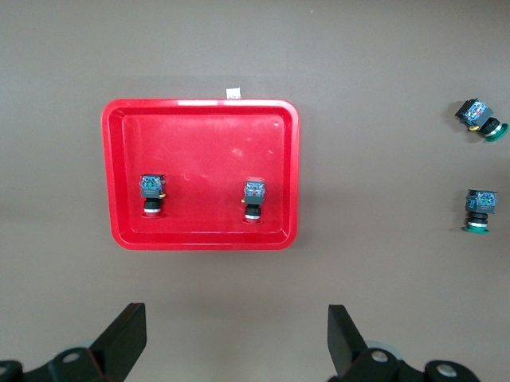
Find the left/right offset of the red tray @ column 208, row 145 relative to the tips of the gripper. 7.7 centimeters to the left
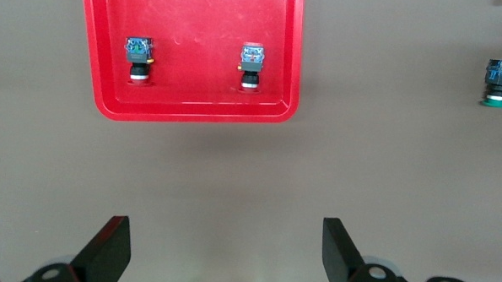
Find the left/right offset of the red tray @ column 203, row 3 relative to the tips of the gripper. 6.0 centimeters to the left
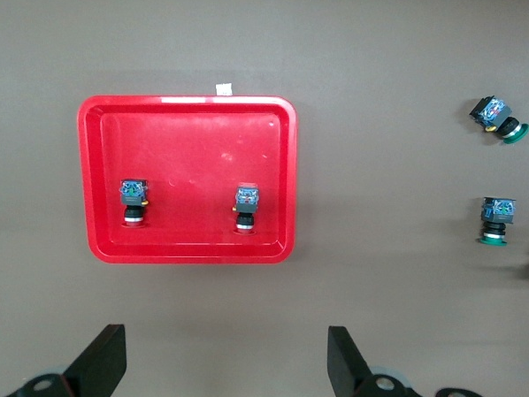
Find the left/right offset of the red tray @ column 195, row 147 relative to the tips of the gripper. 7.7 centimeters to the left
